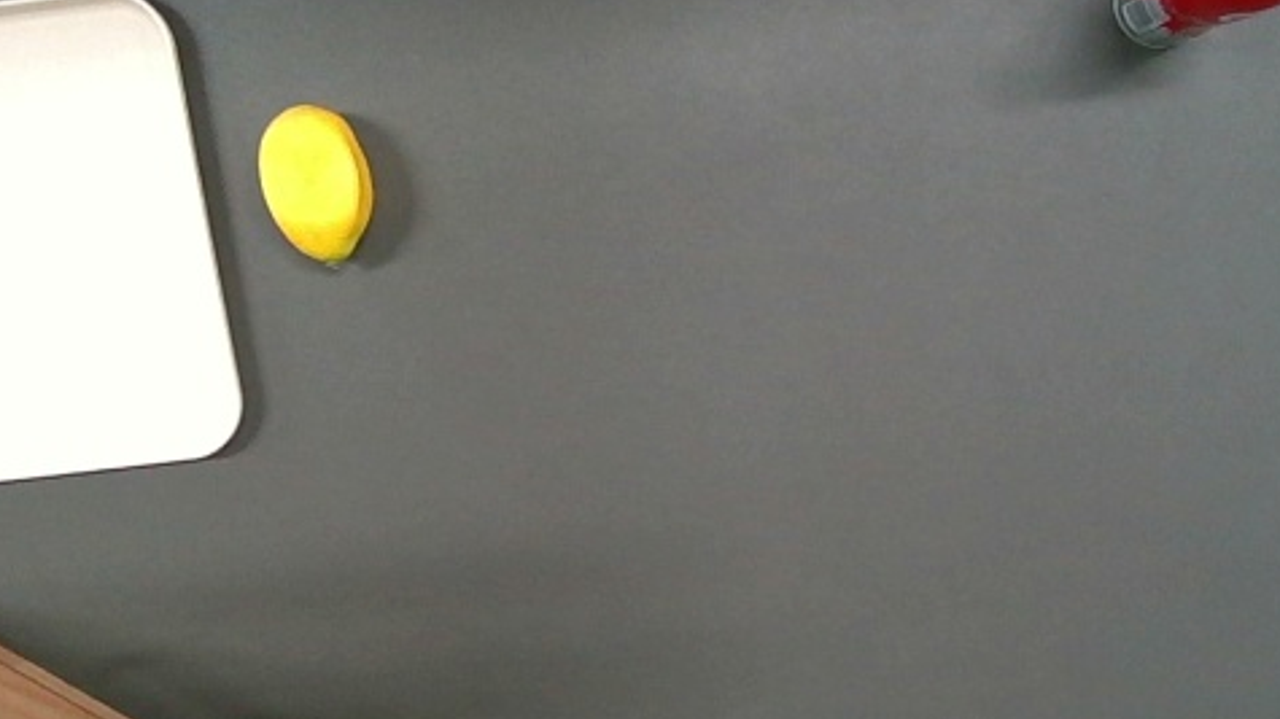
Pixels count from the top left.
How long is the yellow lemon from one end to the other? 81 millimeters
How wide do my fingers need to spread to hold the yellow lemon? 56 millimeters
